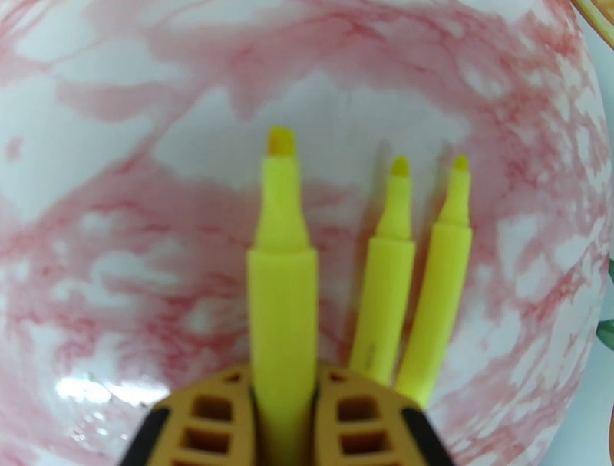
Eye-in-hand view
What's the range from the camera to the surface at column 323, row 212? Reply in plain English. Looking through the camera, the surface at column 323, row 212 is about 4 inches away.
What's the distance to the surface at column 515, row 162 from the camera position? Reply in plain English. As far as I can tell, the surface at column 515, row 162 is 5 inches from the camera.
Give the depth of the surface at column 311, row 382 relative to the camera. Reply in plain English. The z-distance from the camera to the surface at column 311, row 382 is 3 inches.
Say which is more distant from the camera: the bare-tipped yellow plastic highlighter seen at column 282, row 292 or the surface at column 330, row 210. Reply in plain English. Between the surface at column 330, row 210 and the bare-tipped yellow plastic highlighter seen at column 282, row 292, the one that lies farther from the camera is the surface at column 330, row 210.
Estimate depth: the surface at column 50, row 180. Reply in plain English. The camera depth at the surface at column 50, row 180 is 3 inches.
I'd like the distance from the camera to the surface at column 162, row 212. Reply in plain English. The camera is separated from the surface at column 162, row 212 by 3 inches.
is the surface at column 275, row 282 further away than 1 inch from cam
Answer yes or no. yes
